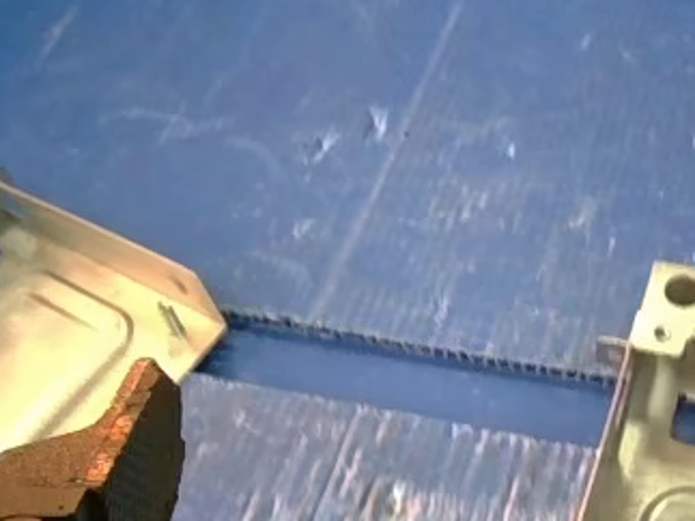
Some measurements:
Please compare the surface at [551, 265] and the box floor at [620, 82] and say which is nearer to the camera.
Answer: surface at [551, 265]
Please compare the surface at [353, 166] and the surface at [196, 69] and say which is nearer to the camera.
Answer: surface at [353, 166]
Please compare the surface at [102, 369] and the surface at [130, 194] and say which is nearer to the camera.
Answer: surface at [102, 369]
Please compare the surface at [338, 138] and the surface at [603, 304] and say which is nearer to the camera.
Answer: surface at [603, 304]
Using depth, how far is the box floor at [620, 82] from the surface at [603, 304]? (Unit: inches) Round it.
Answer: 3
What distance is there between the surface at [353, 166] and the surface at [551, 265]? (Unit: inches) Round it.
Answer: 3
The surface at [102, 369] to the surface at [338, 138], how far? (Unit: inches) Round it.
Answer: 4
